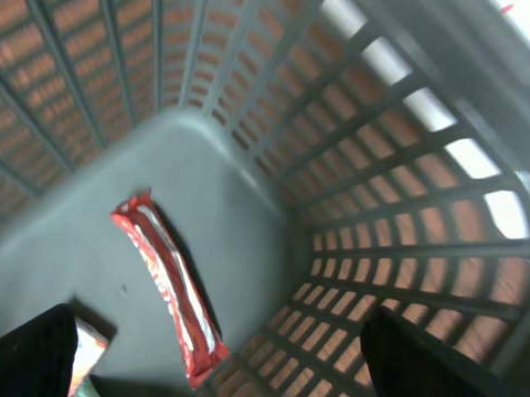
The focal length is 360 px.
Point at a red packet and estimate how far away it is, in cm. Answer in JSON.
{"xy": [135, 216], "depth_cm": 34.8}
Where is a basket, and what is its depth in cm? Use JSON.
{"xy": [337, 128], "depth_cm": 25.9}
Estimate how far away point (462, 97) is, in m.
0.180
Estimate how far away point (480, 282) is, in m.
0.199
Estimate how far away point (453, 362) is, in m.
0.064
